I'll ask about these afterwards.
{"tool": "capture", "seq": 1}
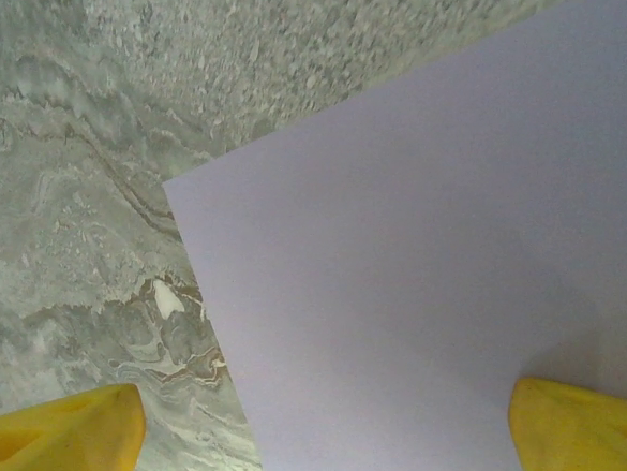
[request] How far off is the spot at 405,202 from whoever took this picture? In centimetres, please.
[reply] 9.7
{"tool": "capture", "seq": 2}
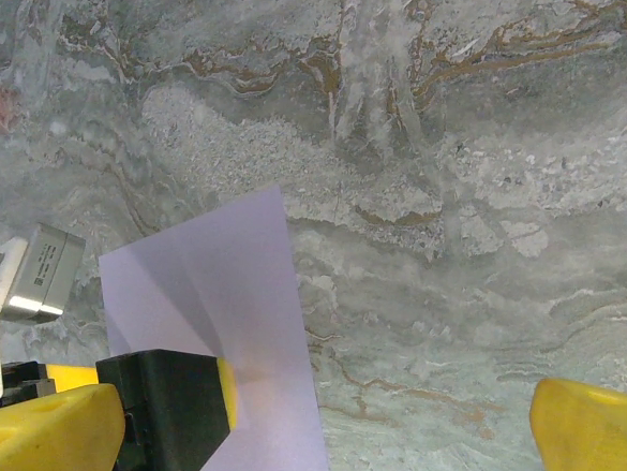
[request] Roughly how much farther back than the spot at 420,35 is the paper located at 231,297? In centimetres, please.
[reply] 6.9
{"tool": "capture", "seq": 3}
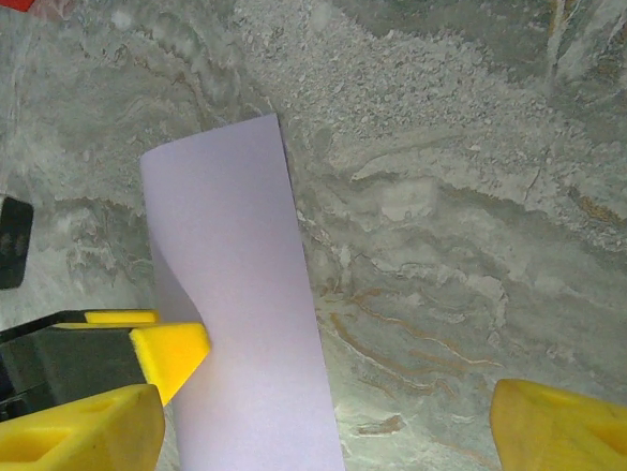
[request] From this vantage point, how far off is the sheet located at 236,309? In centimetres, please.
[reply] 22.3
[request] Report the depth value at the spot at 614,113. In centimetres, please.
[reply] 11.5
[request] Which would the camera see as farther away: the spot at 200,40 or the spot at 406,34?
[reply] spot at 200,40
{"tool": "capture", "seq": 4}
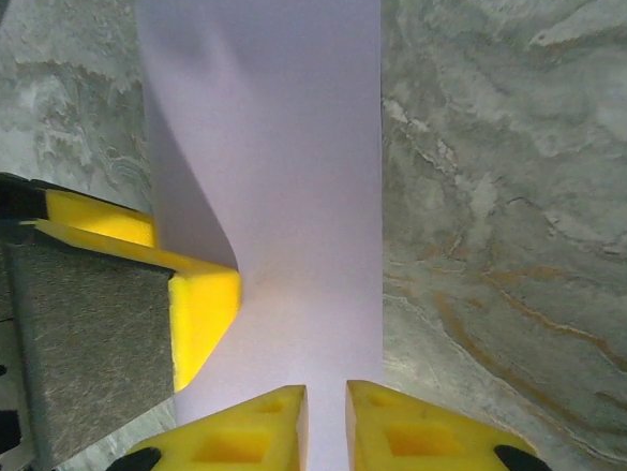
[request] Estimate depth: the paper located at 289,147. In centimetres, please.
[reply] 13.5
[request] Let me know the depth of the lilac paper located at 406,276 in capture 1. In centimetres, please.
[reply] 10.3
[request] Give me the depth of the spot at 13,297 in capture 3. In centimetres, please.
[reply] 52.2
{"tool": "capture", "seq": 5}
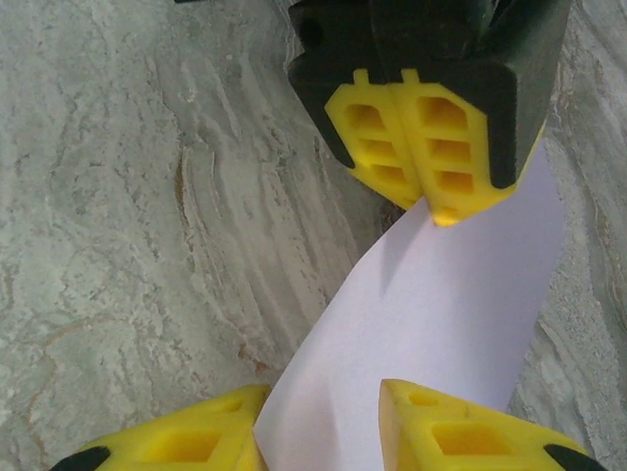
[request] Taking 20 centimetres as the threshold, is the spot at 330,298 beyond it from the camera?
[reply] no
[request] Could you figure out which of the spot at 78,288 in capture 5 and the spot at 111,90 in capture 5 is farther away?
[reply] spot at 111,90 in capture 5
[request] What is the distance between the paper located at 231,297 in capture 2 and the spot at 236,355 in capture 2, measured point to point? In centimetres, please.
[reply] 3.3
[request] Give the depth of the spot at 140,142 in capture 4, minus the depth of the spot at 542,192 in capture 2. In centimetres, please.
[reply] 5.6
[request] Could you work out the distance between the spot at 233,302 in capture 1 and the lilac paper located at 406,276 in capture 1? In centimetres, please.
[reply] 7.3
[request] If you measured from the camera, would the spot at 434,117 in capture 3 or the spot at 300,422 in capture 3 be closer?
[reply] spot at 434,117 in capture 3
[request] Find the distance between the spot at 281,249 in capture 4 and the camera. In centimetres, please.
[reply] 14.3
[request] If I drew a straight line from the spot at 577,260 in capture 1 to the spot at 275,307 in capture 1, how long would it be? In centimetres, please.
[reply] 8.8
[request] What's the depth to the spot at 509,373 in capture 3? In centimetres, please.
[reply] 13.5
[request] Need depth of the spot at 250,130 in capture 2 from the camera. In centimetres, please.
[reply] 23.1
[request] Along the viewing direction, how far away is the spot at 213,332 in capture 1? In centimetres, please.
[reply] 16.6
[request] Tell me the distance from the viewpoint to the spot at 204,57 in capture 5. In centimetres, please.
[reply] 15.8
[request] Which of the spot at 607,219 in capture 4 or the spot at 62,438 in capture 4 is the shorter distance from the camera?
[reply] spot at 607,219 in capture 4
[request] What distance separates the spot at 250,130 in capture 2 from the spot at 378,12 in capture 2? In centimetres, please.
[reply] 8.8
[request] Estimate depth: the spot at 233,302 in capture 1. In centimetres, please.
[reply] 15.2
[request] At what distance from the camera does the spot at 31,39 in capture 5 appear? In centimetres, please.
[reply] 13.1
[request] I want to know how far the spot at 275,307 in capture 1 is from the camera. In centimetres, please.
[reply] 13.7
